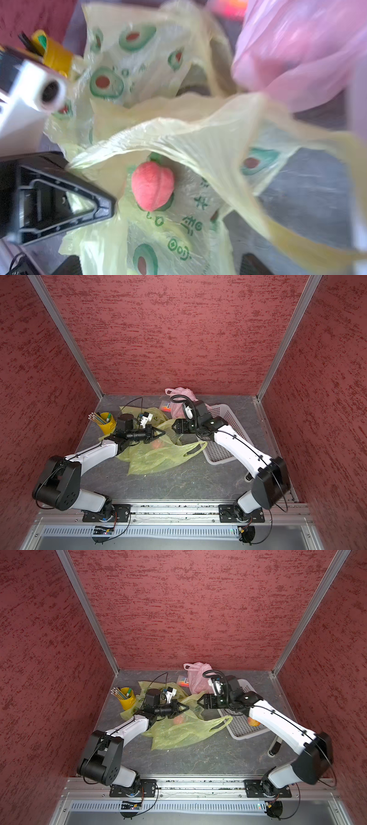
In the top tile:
Robot self-check: advance 8 cm in gripper direction; still short of the pink-red peach located at 152,185?
Yes
Q: lateral offset of the pink-red peach located at 152,185 from the end effector's fingertips.
Left: 0.9 cm
